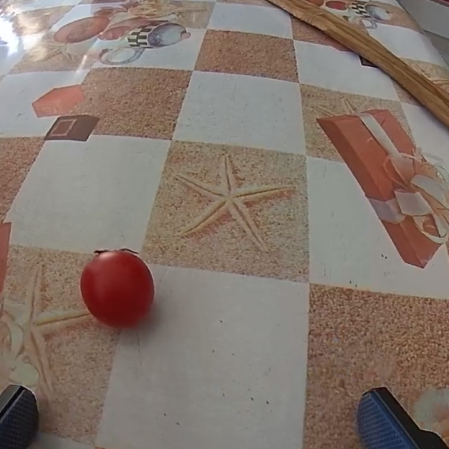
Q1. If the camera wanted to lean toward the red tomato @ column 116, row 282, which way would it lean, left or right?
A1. Left.

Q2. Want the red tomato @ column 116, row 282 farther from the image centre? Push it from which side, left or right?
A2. Right.

